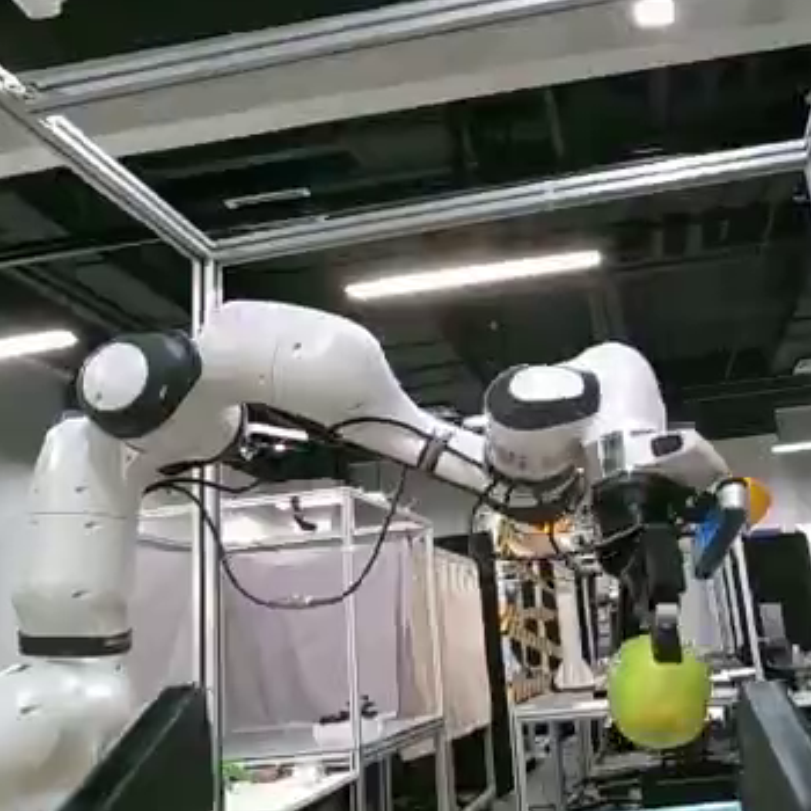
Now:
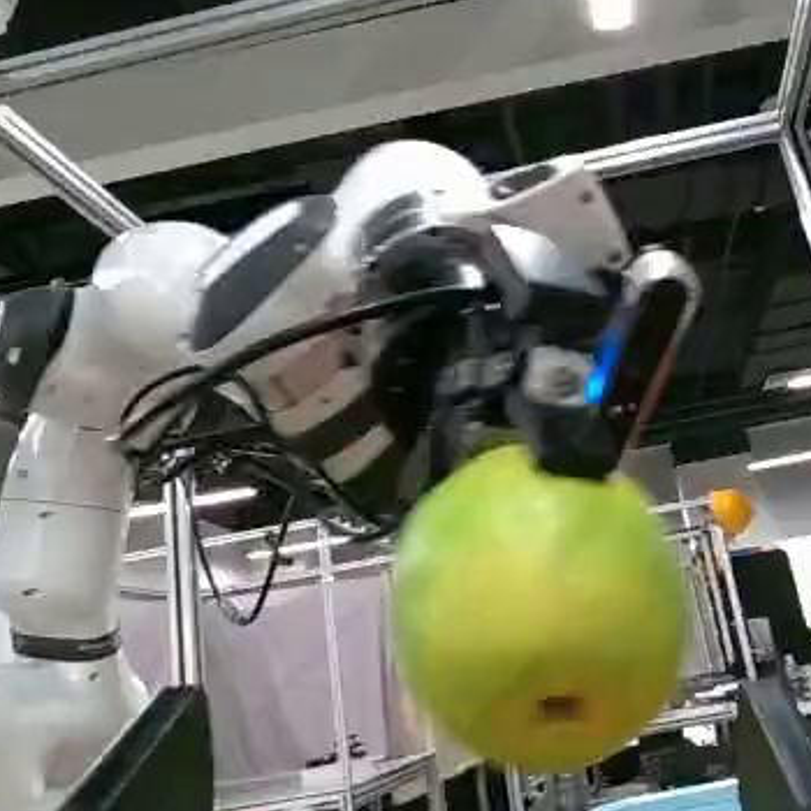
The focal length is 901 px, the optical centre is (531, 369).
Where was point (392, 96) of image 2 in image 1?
[436, 81]
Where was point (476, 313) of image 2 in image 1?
moved
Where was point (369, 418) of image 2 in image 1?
moved
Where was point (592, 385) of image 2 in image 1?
moved
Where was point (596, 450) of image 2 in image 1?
moved
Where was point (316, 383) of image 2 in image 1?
moved
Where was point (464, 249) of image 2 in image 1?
moved
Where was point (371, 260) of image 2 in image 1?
moved
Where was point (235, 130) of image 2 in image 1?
[278, 106]
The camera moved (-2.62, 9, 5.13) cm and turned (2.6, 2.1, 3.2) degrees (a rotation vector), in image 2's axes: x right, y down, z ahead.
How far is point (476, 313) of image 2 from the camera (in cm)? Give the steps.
Match in image 1: it moved, so can't triangulate
Estimated depth ≈ 29.5 cm
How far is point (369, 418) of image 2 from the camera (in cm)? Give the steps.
Match in image 1: it moved, so can't triangulate
Estimated depth ≈ 35.3 cm
